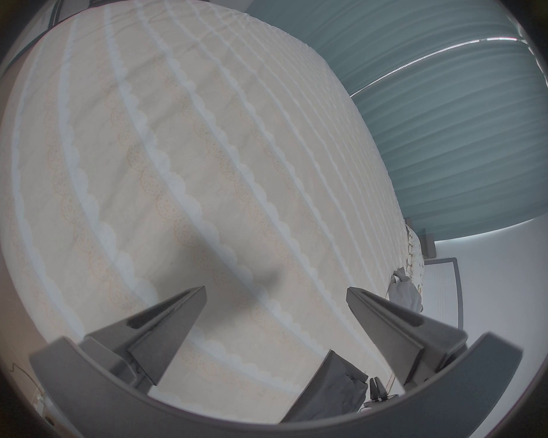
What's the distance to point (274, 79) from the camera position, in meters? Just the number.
0.260
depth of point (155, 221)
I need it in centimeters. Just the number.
11.3
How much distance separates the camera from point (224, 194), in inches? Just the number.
6.2
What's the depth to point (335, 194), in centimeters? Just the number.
30.4
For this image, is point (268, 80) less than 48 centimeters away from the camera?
yes
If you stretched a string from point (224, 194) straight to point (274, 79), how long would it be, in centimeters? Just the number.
30.1
